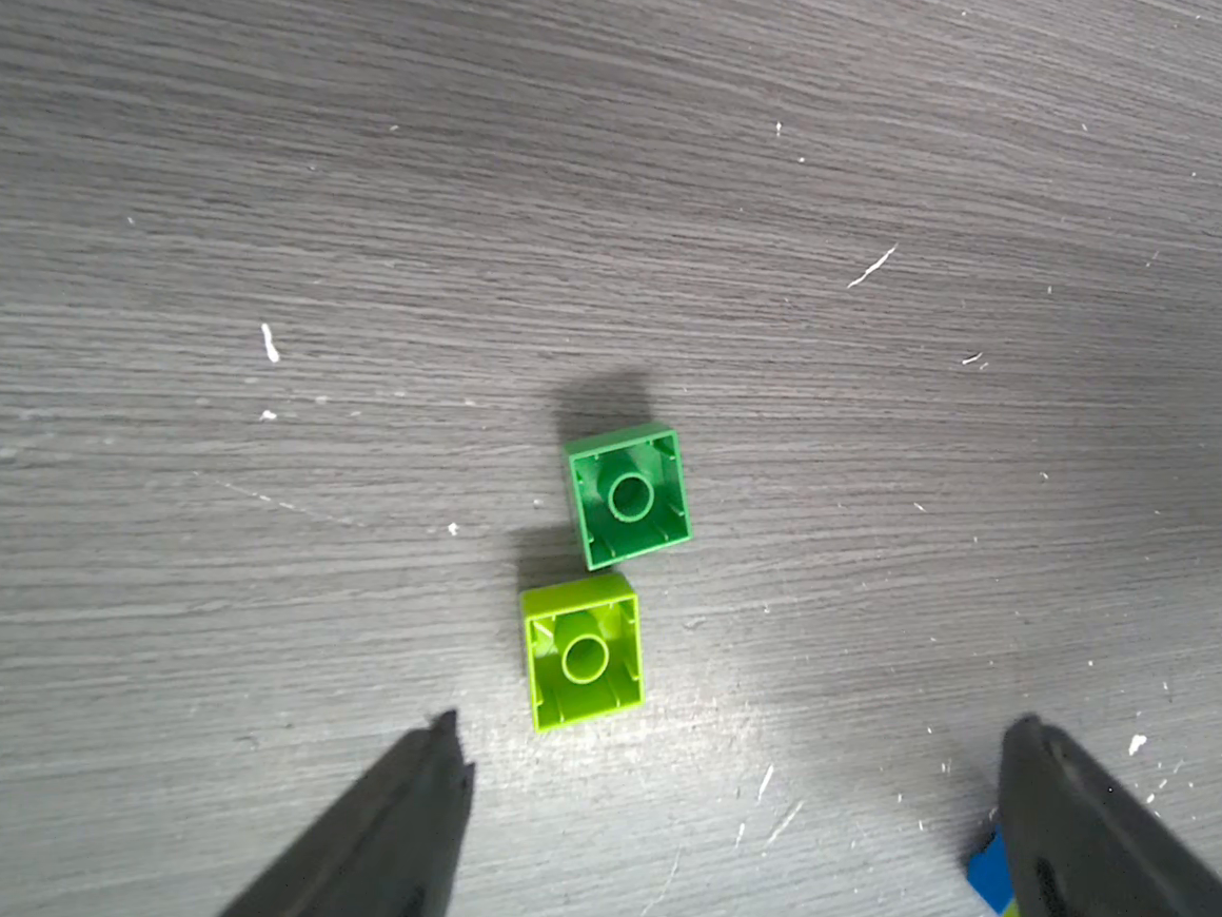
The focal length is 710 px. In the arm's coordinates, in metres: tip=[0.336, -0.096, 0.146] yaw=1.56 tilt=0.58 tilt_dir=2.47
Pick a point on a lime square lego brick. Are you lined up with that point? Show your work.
Lime square lego brick: at (585, 647)
Going straight down, the gripper lands at: (559, 538)
Gap right in the picture ≈ 0.005 m
Gap up in the picture ≈ -0.027 m
Picture right, in the arm's axes = (cos(yaw), sin(yaw)) = (cos(1.56), sin(1.56)) = (0.011, 1.000)
Picture up, in the arm's axes = (-sin(yaw), cos(yaw)) = (-1.000, 0.011)
Move = gap right · picture right + gap up · picture up = 0.005 · (0.011, 1.000) + (-0.027) · (-1.000, 0.011) = (0.027, 0.005) m
Goal = tip + move = (0.336, -0.096) + (0.027, 0.005) = (0.363, -0.091) m
Length of the move = √(0.027² + 0.005²) = 0.027 m
Lined up (within 0.02 m)? 0.027 ≥ 0.02, so no
